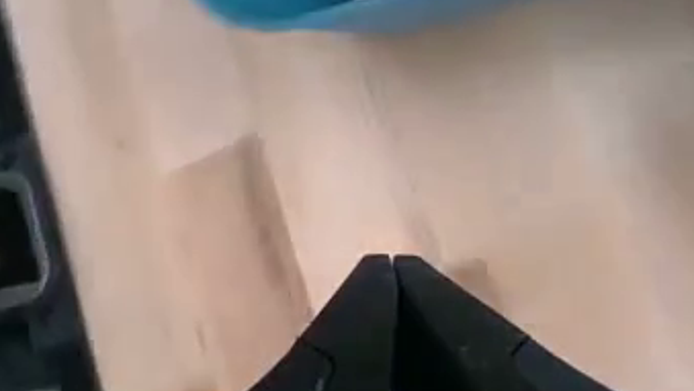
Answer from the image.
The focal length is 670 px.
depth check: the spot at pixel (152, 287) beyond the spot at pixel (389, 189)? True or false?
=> true
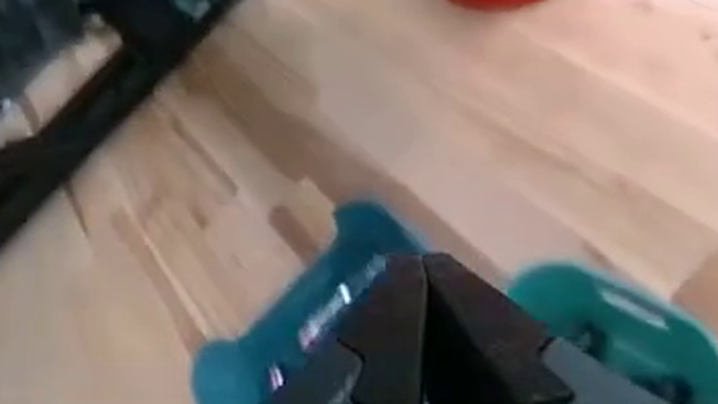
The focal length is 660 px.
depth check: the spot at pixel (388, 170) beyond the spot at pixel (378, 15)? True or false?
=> false
